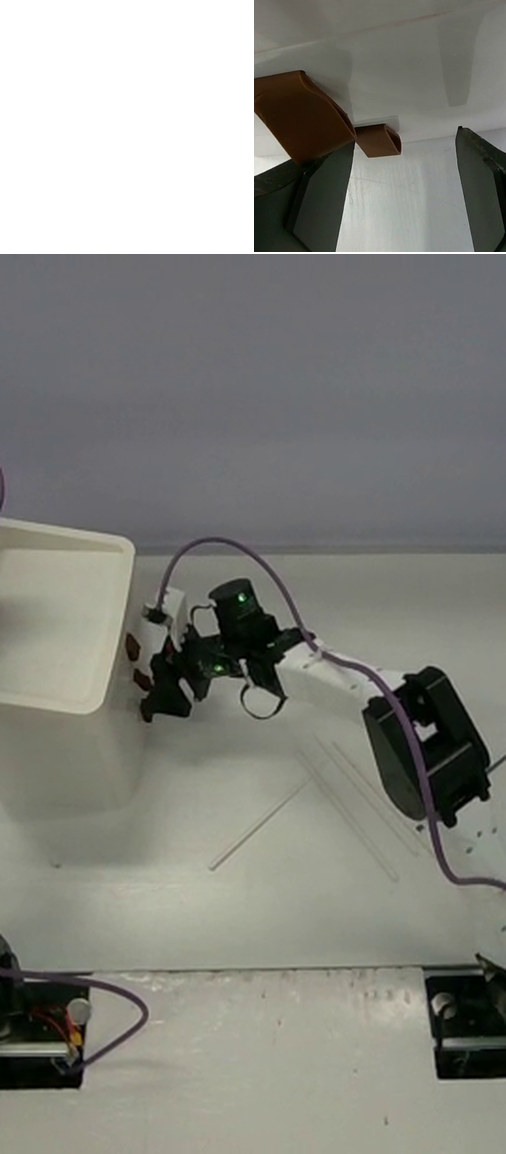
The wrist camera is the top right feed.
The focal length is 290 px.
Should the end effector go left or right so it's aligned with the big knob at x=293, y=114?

The big knob at x=293, y=114 is positioned to the gripper's left.

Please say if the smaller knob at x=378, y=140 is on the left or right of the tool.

Compared with the jaws, the smaller knob at x=378, y=140 is off to the left.

